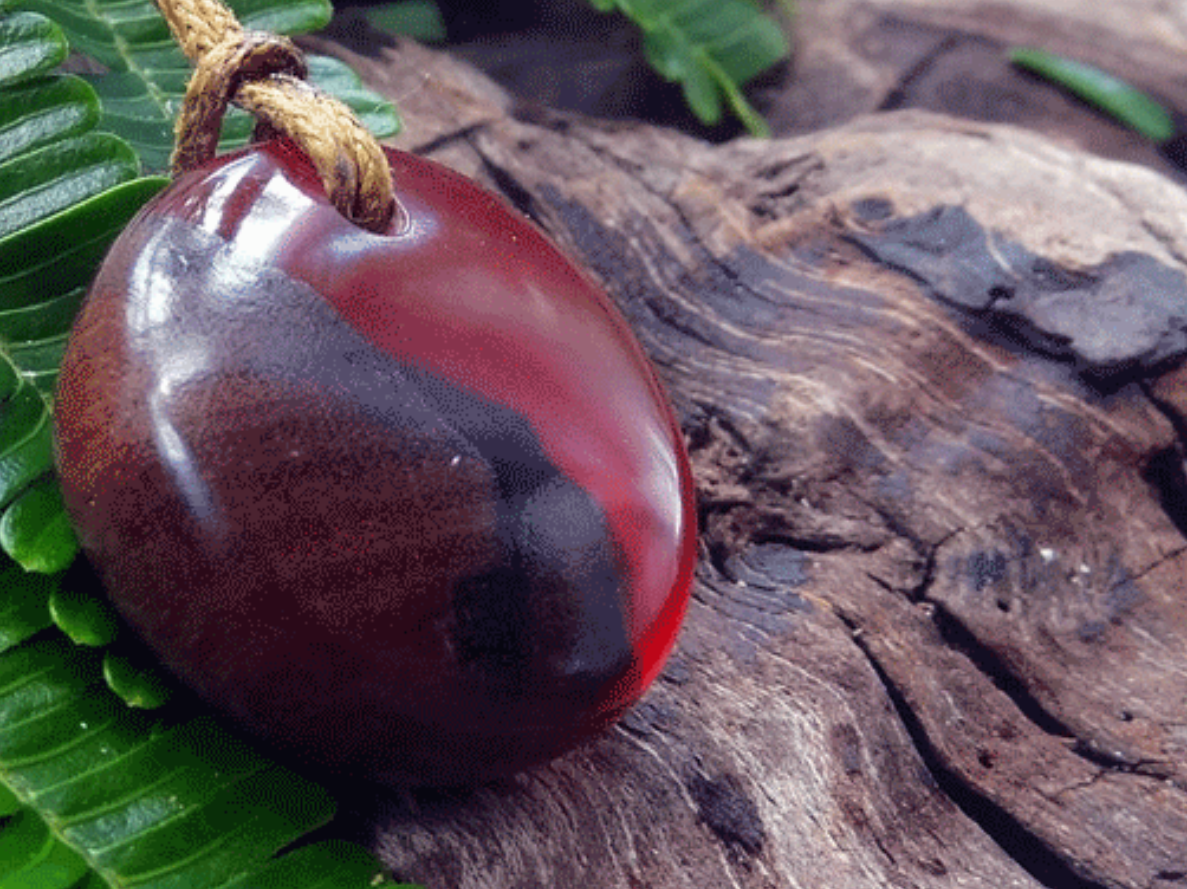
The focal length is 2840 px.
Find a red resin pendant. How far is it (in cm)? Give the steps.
Pixel: (374, 471)
Opposite edges: (119, 244), (634, 693)
Size in the image = √((634 − 119)² + (693 − 244)²) = 683 px
Real size ≈ 3.0 cm
Distance from the camera = focal length × real size ÷ size in the image = 2840 × 3.0 ÷ 683 = 12.5 cm
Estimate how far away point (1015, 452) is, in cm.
15.7
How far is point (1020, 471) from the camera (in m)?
0.157
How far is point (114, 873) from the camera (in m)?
0.123
